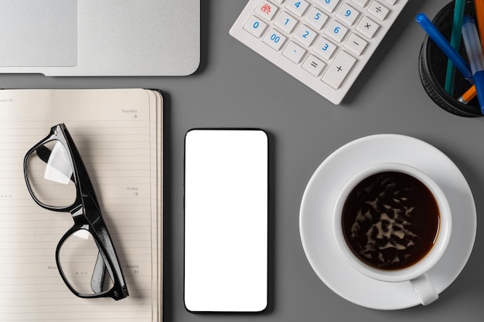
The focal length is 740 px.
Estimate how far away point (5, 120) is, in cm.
61.9
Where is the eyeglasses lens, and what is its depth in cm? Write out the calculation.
Location: (52, 175)
Edge pixels: (45, 144), (59, 206)
Span in pixels = √((59 - 45)² + (206 - 144)²) = 64 px
True span ≈ 5.4 cm
Distance from the camera = focal length × true span / span in pixels = 740 × 5.4 / 64 = 62.4 cm
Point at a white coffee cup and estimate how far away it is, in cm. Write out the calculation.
Location: (420, 265)
Edge pixels: (363, 169), (433, 300)
Span in pixels = √((433 - 363)² + (300 - 169)²) = 149 px
True span ≈ 11.1 cm
Distance from the camera = focal length × true span / span in pixels = 740 × 11.1 / 149 = 55.1 cm
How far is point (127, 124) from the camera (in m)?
0.618
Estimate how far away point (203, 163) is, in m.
0.616
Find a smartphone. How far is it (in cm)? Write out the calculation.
Location: (226, 220)
Edge pixels: (224, 311), (227, 129)
Span in pixels = √((227 - 224)² + (311 - 129)²) = 182 px
True span ≈ 15.2 cm
Distance from the camera = focal length × true span / span in pixels = 740 × 15.2 / 182 = 61.8 cm
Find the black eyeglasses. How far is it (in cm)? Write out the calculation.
Location: (81, 202)
Edge pixels: (46, 137), (104, 296)
Span in pixels = √((104 - 46)² + (296 - 137)²) = 169 px
True span ≈ 14.1 cm
Distance from the camera = focal length × true span / span in pixels = 740 × 14.1 / 169 = 61.7 cm
